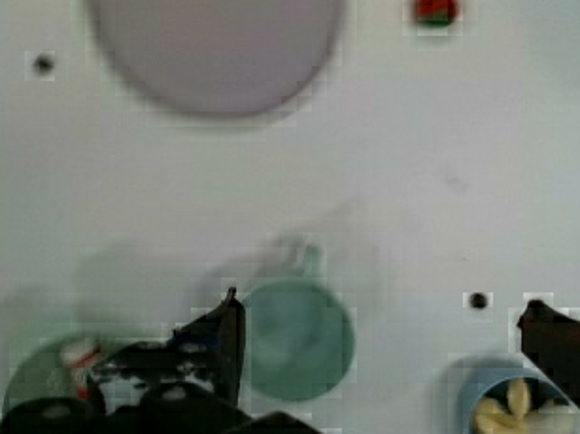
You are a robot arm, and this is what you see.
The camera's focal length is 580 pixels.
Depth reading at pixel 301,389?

22.4 inches

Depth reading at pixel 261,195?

22.8 inches

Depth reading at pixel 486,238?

23.2 inches

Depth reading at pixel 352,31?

23.4 inches

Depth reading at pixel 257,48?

22.6 inches

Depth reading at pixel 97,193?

22.3 inches

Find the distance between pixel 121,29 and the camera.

22.0 inches

